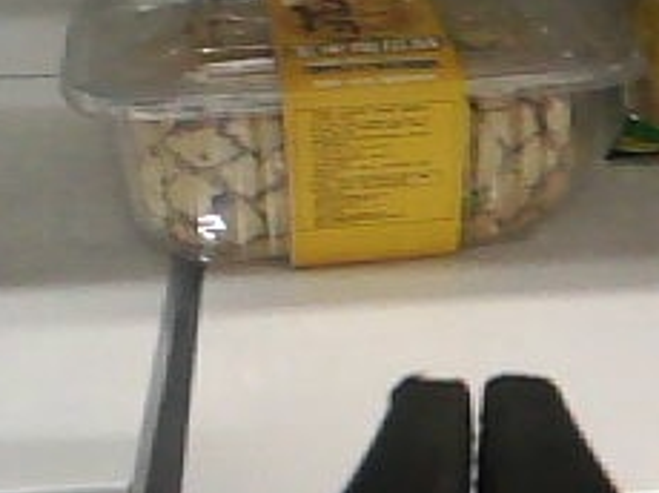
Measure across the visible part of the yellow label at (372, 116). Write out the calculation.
Physical size ≈ 7.4 cm
Edges: (284, 126), (469, 106)
Apparent size = √((469 − 284)² + (126 − 106)²) = 186 px
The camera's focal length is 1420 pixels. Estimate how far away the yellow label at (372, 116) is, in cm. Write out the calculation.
Depth = focal length × physical size ÷ apparent size = 1420 × 7.4 ÷ 186 = 56.5 cm
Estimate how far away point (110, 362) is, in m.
0.54
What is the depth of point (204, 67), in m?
0.58
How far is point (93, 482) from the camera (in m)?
0.47
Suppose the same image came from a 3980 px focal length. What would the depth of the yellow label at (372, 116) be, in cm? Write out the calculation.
Depth = focal length × physical size ÷ apparent size = 3980 × 7.4 ÷ 186 = 158.3 cm
